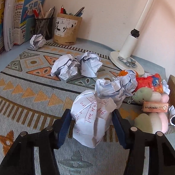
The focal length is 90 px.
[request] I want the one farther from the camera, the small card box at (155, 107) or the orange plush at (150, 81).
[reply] The orange plush.
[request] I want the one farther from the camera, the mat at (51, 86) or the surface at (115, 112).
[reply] The mat at (51, 86).
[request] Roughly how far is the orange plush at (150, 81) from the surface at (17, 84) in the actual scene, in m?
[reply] 0.310 meters.
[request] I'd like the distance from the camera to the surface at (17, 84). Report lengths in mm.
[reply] 149 millimeters.
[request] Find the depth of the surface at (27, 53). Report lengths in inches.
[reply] 9.0 inches.
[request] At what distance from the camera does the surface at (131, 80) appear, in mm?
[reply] 173 millimeters.
